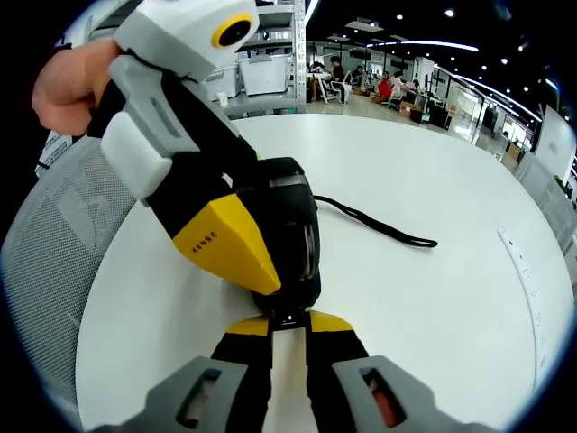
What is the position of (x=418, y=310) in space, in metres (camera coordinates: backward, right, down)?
(-0.121, 0.106, 0.073)

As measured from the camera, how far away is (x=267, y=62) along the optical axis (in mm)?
795

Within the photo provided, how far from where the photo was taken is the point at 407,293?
133 millimetres

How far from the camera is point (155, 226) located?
0.19 meters

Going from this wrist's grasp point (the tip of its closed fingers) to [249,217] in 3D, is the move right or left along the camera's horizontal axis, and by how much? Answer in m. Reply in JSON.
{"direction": "left", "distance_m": 0.021}

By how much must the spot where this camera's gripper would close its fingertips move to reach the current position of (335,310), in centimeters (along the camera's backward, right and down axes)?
(-0.5, 2.9, 0.4)

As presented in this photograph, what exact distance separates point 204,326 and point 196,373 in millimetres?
87

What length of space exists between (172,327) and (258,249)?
0.12m

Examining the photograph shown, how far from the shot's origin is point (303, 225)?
9.5cm

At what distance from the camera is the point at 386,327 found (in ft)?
0.38

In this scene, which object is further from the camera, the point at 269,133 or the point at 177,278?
the point at 269,133

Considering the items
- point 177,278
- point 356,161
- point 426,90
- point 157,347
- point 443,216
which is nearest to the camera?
point 157,347

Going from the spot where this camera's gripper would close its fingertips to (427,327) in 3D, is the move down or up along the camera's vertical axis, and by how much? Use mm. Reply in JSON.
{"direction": "down", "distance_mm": 24}

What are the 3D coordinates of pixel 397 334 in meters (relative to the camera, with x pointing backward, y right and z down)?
(-0.111, 0.080, 0.085)

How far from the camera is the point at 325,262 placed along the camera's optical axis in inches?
6.28

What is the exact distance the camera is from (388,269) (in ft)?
0.50

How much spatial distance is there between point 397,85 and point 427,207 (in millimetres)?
4899

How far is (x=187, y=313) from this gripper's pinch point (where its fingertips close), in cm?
9.1

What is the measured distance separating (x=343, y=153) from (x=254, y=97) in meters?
0.94

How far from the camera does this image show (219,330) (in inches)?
4.70

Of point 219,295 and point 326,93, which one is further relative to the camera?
point 326,93

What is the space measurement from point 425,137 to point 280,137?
1.360ft

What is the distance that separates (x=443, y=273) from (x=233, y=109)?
1.06m

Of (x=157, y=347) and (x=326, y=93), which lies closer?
(x=157, y=347)

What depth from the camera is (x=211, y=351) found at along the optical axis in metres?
0.11

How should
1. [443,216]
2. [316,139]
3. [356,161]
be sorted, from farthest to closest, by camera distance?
[316,139] > [356,161] > [443,216]

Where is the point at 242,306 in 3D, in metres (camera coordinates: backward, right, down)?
(-0.134, -0.038, 0.064)
